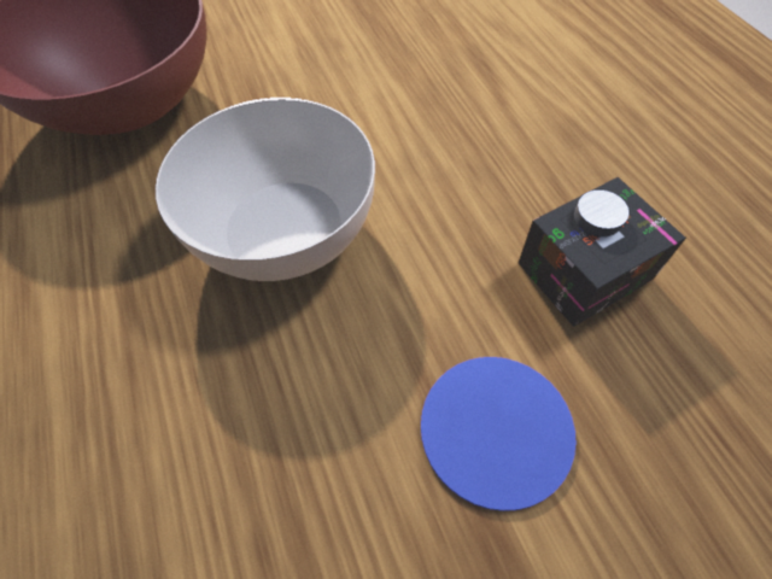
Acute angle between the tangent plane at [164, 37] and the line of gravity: 44 deg
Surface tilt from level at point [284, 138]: 66 deg
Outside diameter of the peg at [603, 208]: 32 mm
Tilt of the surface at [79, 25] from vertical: 34 deg
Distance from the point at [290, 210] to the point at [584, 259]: 229 mm
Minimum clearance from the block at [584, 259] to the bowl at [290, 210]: 111 mm
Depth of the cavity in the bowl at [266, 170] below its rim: 62 mm
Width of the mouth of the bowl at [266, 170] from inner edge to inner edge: 149 mm
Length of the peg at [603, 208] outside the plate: 10 mm
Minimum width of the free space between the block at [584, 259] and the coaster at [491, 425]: 47 mm
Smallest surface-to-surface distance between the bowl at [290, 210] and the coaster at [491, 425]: 109 mm
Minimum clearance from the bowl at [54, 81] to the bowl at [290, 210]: 61 mm
